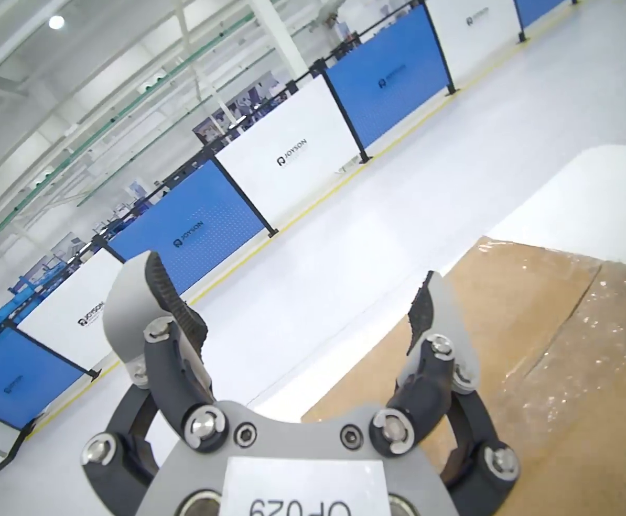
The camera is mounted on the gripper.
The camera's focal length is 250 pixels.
Need to know the nearer one: point (390, 374) or point (125, 69).
=> point (390, 374)
Give the depth of point (176, 162) relative to the camera.
=> 851 centimetres
Tell which is farther away: point (360, 162) or point (144, 47).
=> point (144, 47)
Judge whether point (431, 81) lies more than 600 centimetres away from the camera. Write 1 for yes and 0 for no.
=> 0
Give me the depth of point (419, 94).
=> 302 centimetres
Checking: how far is point (125, 69) from point (144, 47)?
=> 78 centimetres
Estimate how far point (419, 94) lies from point (390, 374) in the physical scene.
=> 365 centimetres
